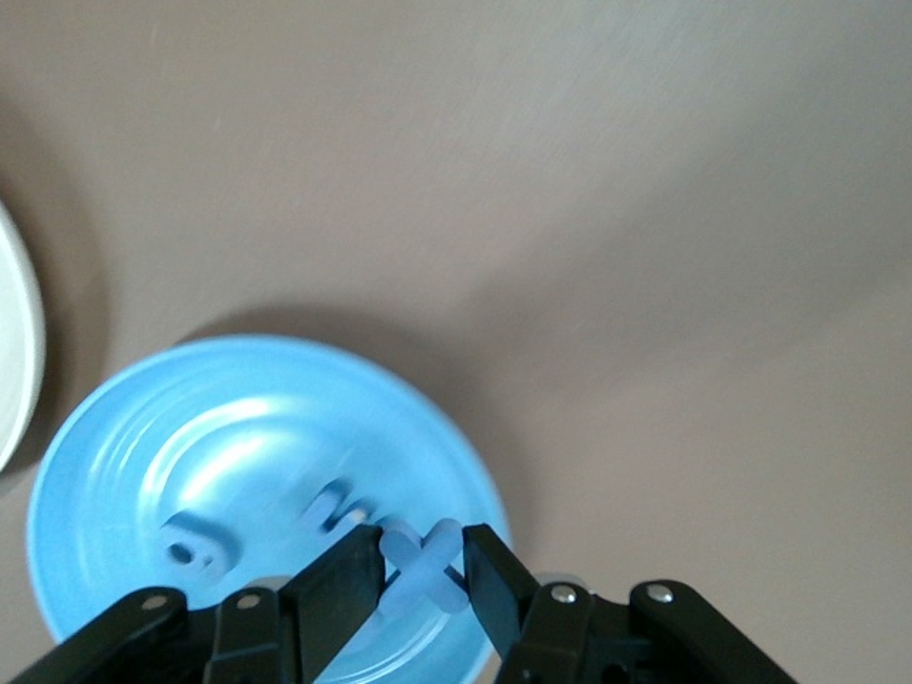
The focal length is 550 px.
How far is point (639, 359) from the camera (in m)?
0.233
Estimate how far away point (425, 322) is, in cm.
23.0
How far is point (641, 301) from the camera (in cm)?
22.7
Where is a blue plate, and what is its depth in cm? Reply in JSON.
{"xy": [210, 445], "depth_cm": 23.9}
